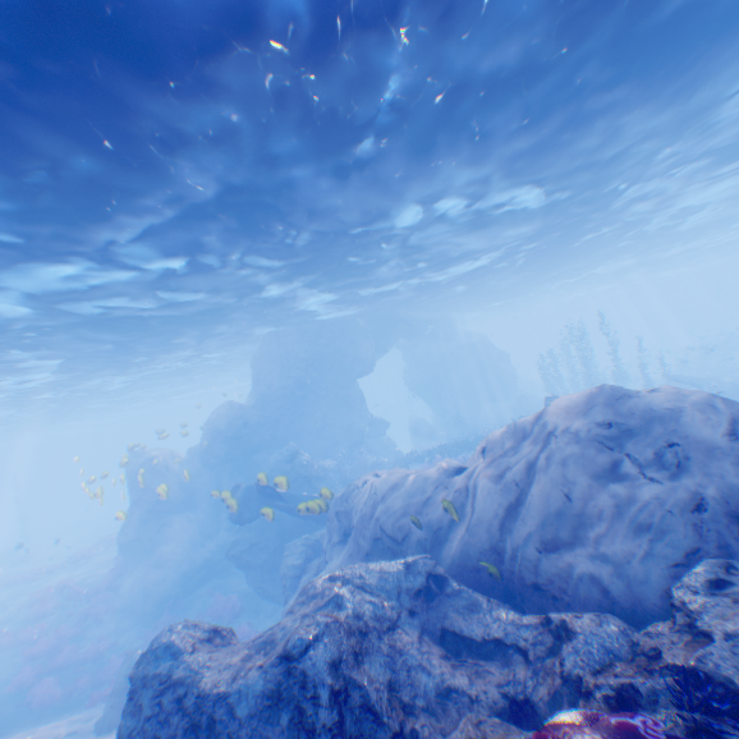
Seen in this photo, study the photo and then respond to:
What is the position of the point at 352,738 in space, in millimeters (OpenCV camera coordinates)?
(-209, 4247, 4607)

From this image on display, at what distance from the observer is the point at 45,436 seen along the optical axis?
60.1 metres

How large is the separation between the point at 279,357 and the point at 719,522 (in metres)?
25.3

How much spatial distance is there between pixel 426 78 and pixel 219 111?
427cm

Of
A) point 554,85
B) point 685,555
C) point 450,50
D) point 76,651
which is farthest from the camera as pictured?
point 76,651

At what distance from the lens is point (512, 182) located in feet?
49.1

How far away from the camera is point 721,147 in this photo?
17.2 meters

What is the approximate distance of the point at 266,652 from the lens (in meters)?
6.02

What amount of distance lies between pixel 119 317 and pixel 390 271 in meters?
13.2

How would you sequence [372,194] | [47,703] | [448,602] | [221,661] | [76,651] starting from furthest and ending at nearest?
1. [76,651]
2. [47,703]
3. [372,194]
4. [448,602]
5. [221,661]

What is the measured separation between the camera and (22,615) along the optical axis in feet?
72.0

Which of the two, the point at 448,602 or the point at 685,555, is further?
the point at 448,602

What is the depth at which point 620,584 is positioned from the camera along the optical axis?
5820mm

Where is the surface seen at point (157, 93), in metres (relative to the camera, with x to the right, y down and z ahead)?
(-3.73, -4.82, 7.14)

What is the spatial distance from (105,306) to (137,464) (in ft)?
40.2

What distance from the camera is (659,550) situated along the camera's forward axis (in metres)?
5.83

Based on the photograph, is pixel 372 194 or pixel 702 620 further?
pixel 372 194

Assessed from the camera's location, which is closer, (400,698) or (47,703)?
(400,698)

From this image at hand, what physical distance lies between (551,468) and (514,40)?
832 cm

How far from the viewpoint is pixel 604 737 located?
3.10 metres

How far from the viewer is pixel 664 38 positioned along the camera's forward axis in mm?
9582

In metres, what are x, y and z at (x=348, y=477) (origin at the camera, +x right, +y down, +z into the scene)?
(-1.38, 6.74, 25.26)

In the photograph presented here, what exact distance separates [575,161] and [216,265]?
1329 cm
